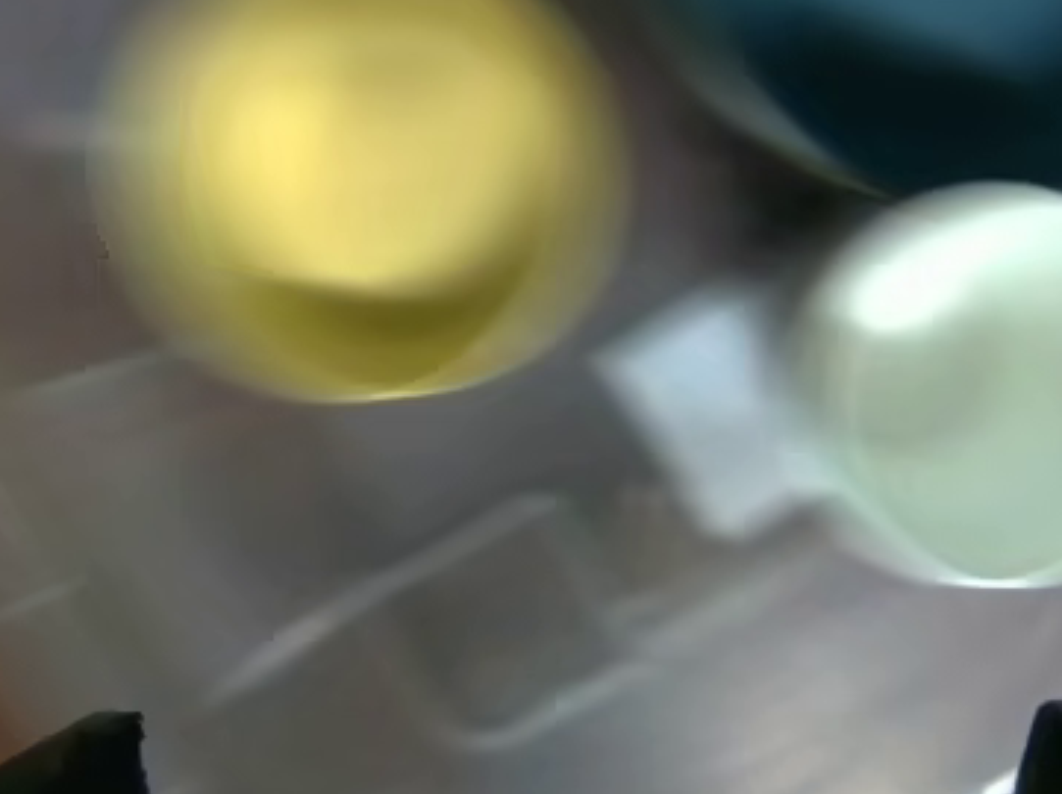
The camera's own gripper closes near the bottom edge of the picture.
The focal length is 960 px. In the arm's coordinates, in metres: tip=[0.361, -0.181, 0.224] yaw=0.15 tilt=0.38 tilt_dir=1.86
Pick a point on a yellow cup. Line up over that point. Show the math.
Yellow cup: at (363, 180)
Where the gripper would land: (596, 465)
Error right in the picture ≈ -0.069 m
Error up in the picture ≈ 0.088 m
Picture right, in the arm's axes = (cos(yaw), sin(yaw)) = (cos(0.15), sin(0.15)) = (0.989, 0.149)
Picture up, in the arm's axes = (-sin(yaw), cos(yaw)) = (-0.149, 0.989)
Move = error right × picture right + error up × picture up = -0.069 × (0.989, 0.149) + 0.088 × (-0.149, 0.989) = (-0.081, 0.077) m
Target = tip + move = (0.361, -0.181) + (-0.081, 0.077) = (0.280, -0.104) m
Length of the move = √((-0.081)² + 0.077²) = 0.112 m
Already lined up (within 0.02 m)? 0.112 ≥ 0.02, so no
